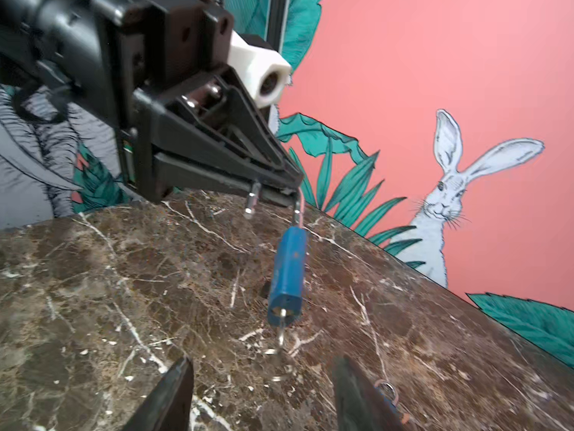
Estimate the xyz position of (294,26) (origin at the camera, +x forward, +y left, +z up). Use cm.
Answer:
(70.1, -1.6, 46.8)

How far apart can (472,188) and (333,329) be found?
0.37m

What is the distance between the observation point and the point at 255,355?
344 mm

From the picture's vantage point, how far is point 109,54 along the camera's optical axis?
104mm

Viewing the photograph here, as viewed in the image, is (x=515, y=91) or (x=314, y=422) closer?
(x=314, y=422)

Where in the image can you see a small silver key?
(299, 208)

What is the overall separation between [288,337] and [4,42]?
1.280 feet

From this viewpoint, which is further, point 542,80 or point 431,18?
point 431,18

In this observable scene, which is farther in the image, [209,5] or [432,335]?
[432,335]

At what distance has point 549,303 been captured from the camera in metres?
0.49

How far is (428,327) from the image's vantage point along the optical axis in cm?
45.8

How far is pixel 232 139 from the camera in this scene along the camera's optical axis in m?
0.17

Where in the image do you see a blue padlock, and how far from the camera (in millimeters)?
(289,270), 118 millimeters

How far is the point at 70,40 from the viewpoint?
119 mm

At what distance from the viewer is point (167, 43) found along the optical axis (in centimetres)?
11.5

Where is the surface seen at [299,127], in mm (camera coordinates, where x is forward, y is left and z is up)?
(756, -32, 235)

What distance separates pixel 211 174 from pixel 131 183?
0.06m

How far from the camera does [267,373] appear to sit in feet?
1.07

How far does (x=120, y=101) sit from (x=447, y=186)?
1.942 ft
